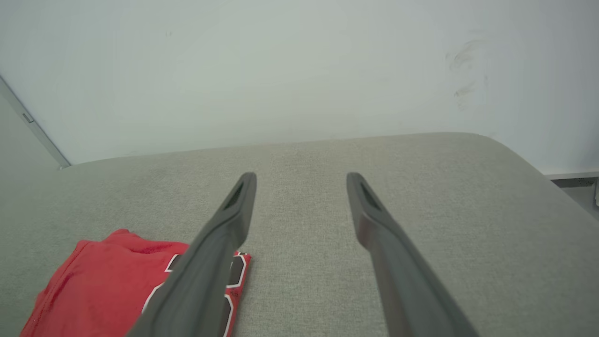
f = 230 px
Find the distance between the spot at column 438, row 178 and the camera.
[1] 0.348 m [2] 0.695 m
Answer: 1
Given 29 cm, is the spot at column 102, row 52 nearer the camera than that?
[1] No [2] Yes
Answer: 1
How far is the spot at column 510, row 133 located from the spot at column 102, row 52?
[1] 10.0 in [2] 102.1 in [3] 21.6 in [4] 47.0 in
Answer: 4
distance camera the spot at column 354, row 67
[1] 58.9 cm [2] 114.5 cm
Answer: 1
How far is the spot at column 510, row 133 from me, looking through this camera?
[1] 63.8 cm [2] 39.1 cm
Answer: 1
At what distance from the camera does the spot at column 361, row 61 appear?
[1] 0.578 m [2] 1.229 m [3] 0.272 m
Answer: 1
